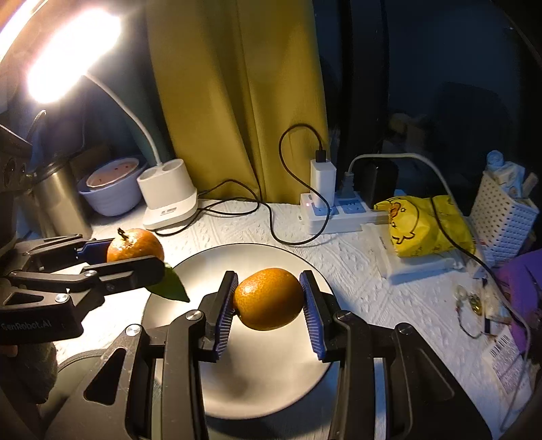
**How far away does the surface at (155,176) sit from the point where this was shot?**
30.0 cm.

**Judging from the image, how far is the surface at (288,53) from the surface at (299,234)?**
23.7 cm.

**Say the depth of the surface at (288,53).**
18.4 cm.

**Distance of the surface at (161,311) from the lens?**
17.3 cm.

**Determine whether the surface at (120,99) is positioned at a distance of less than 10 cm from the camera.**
No.

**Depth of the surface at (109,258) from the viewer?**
10.3 cm.

